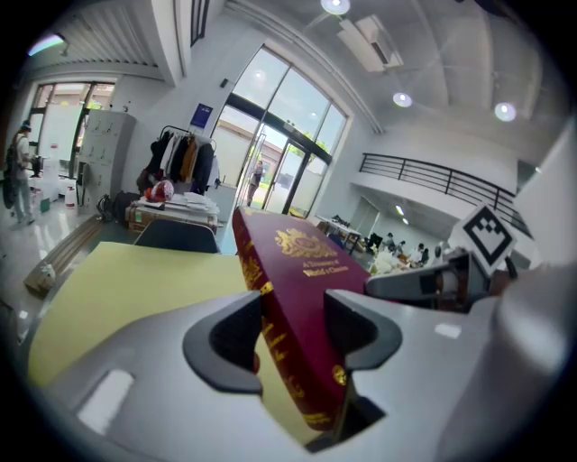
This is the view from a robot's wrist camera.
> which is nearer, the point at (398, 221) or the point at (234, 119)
Pretty sure it's the point at (234, 119).
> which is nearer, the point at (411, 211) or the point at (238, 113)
Pretty sure it's the point at (238, 113).
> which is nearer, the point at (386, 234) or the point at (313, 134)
Pretty sure it's the point at (313, 134).
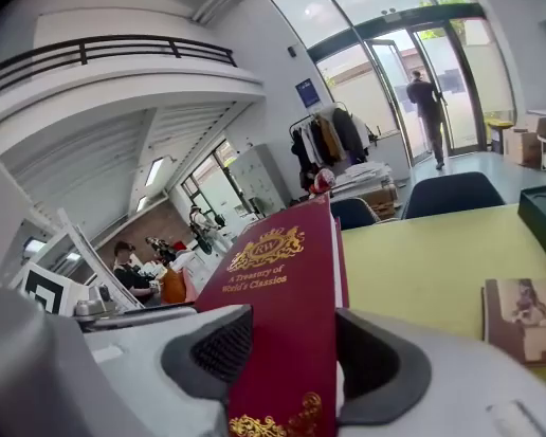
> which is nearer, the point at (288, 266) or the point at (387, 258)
Pretty sure it's the point at (288, 266).
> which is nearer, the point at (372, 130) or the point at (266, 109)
Pretty sure it's the point at (372, 130).
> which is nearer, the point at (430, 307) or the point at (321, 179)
Pretty sure it's the point at (430, 307).
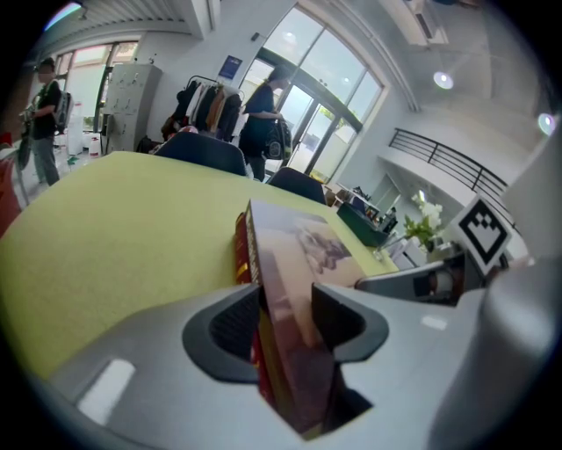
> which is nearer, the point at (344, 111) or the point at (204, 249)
Pretty sure it's the point at (204, 249).
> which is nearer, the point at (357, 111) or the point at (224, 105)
Pretty sure it's the point at (224, 105).
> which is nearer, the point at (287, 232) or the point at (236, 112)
Pretty sure it's the point at (287, 232).
